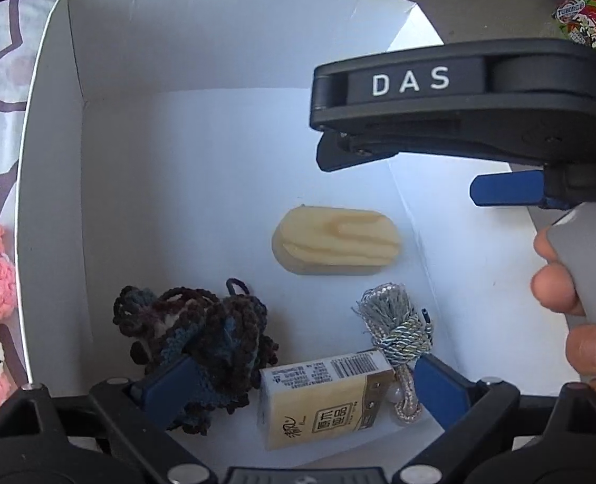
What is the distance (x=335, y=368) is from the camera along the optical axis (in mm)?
209

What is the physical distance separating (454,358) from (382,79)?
230 millimetres

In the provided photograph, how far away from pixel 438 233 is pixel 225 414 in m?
0.187

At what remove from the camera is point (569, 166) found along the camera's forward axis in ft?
0.281

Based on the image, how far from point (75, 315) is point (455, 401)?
0.181m

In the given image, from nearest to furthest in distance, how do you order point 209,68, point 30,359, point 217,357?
point 30,359 < point 217,357 < point 209,68

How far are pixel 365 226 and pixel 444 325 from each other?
93mm

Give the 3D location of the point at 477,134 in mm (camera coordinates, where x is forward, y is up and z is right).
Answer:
(84, 26, 42)

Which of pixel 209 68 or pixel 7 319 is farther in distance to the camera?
pixel 209 68

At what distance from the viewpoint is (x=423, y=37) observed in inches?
9.83

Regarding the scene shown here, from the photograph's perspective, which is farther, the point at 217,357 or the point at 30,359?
the point at 217,357

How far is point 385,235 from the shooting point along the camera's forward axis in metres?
0.269

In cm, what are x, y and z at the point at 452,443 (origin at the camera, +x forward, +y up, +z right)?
(6.5, -3.9, 3.0)

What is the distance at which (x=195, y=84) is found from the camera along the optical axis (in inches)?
11.11

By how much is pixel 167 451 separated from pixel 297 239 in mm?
189

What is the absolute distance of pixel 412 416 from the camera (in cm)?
22.8

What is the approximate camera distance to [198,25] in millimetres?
239

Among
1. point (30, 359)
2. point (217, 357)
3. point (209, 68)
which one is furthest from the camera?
point (209, 68)

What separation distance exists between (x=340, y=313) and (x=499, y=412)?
18.0 cm

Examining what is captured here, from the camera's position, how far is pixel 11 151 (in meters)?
0.221

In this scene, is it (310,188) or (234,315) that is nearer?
(234,315)

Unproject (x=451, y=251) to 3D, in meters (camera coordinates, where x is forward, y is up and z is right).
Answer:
(0.260, -0.006, 0.107)

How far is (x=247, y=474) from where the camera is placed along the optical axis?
58mm
